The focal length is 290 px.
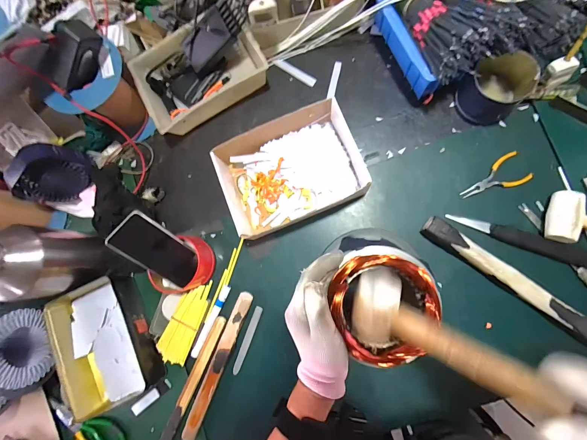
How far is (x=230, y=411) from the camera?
1.765 feet

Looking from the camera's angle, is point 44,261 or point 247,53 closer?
point 44,261

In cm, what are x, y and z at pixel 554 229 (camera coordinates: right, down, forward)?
(42.8, 1.6, 46.9)

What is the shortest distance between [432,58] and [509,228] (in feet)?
1.051

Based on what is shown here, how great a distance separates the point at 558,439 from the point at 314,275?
0.751 feet

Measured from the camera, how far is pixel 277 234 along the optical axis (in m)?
0.562

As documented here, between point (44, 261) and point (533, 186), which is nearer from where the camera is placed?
point (44, 261)

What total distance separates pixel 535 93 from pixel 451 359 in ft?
1.707

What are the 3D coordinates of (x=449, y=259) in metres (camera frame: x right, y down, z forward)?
(0.274, 0.070, 0.504)

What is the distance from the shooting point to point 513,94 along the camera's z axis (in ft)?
1.704

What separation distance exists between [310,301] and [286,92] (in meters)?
0.458

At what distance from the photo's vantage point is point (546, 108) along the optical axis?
1.694 ft

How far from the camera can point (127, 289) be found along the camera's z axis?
0.546 meters

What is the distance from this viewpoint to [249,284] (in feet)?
1.822

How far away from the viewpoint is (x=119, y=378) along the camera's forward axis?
1.772 ft

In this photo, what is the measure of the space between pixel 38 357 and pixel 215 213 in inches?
16.68

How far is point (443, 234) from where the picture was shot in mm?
487

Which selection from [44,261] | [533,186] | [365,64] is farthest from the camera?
[365,64]

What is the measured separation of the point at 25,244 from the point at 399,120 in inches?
26.84

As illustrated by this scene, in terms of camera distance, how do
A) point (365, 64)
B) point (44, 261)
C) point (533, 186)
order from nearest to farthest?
point (44, 261) < point (533, 186) < point (365, 64)

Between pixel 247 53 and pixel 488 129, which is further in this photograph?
pixel 247 53

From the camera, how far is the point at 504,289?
477mm

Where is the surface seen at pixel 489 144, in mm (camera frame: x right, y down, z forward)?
(357, -137, 521)
